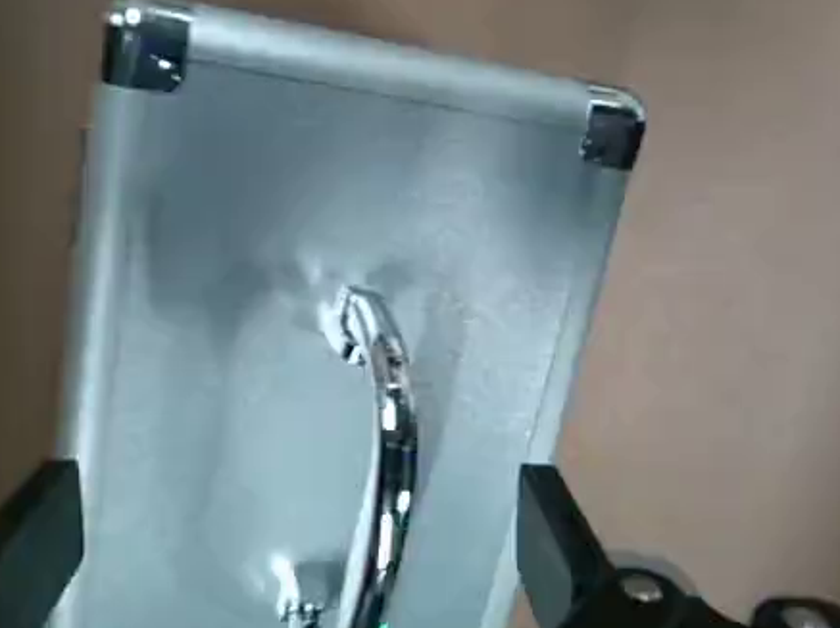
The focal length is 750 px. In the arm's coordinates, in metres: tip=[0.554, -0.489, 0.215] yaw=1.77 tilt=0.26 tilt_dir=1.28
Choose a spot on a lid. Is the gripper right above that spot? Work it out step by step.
Lid: at (341, 319)
Spot straight below the gripper: (272, 368)
Offset right in the picture ≈ 0.018 m
Offset up in the picture ≈ 0.015 m
Picture right, in the arm's axes = (cos(yaw), sin(yaw)) = (cos(1.77), sin(1.77)) = (-0.198, 0.980)
Picture up, in the arm's axes = (-sin(yaw), cos(yaw)) = (-0.980, -0.198)
Move = offset right × picture right + offset up × picture up = 0.018 × (-0.198, 0.980) + 0.015 × (-0.980, -0.198) = (-0.018, 0.015) m
Target = tip + move = (0.554, -0.489) + (-0.018, 0.015) = (0.536, -0.474) m
Distance to move = √((-0.018)² + 0.015²) = 0.023 m
Lined up (within 0.02 m)? 0.023 ≥ 0.02, so no
